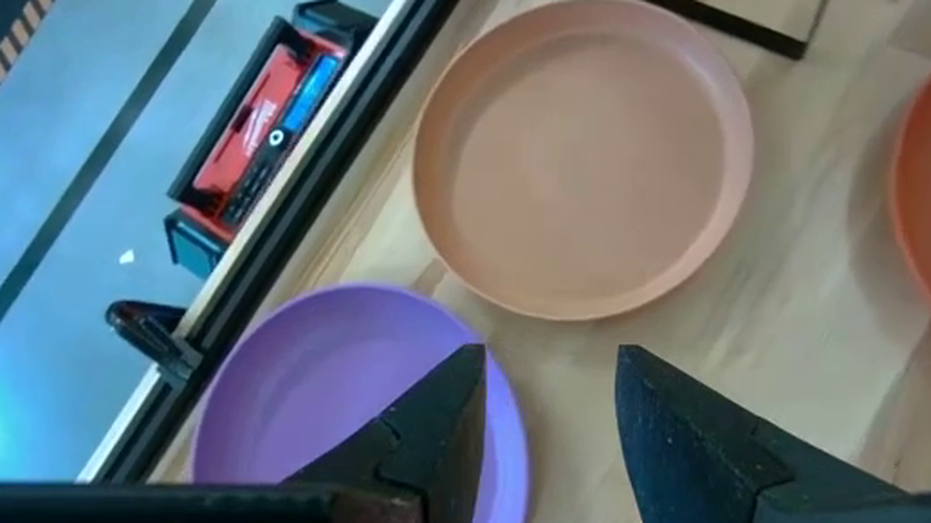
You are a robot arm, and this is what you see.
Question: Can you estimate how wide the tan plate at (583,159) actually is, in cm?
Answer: I'd say 18.6cm.

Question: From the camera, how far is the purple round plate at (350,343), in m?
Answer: Close to 0.339m.

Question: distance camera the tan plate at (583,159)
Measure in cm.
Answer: It's about 33.7cm away.

